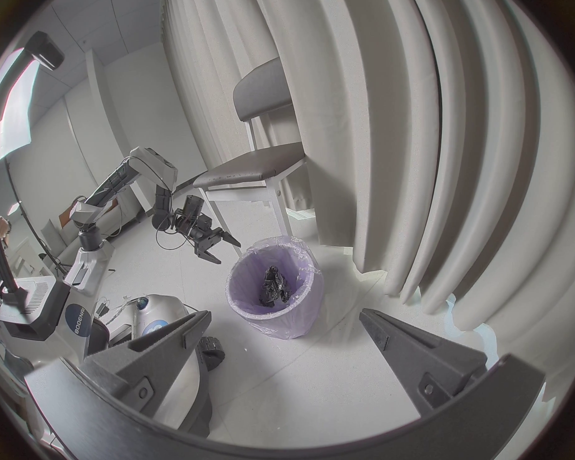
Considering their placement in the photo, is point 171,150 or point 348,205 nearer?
point 348,205

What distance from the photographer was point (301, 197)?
918 millimetres

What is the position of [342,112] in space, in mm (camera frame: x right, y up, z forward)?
(149, 318, 371)

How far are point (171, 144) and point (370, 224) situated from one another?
299.4 centimetres

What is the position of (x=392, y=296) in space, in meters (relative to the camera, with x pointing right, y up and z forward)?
(0.366, -0.227, 0.479)

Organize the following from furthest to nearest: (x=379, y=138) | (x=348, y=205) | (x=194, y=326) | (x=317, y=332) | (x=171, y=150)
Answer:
(x=171, y=150), (x=348, y=205), (x=317, y=332), (x=379, y=138), (x=194, y=326)

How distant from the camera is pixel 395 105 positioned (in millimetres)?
243

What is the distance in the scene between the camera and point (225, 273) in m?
0.760

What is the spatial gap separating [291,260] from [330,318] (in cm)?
24.7

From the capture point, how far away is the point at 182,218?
1.321 ft

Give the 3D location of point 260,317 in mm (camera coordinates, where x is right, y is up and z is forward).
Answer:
(-55, -176, 299)

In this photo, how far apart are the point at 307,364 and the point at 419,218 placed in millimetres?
476

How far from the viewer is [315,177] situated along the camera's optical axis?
0.532m

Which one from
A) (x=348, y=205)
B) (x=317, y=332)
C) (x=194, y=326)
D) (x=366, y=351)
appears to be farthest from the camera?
(x=348, y=205)

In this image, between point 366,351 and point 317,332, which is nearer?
point 366,351

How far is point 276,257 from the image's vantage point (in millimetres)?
469

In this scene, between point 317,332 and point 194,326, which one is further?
point 317,332

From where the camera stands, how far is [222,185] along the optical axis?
0.455 m

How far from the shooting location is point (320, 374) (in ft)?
1.161

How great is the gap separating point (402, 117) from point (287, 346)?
66.9 centimetres

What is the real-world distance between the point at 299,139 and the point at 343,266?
605 millimetres

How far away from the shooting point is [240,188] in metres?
0.463

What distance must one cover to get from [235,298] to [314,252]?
45.7 cm
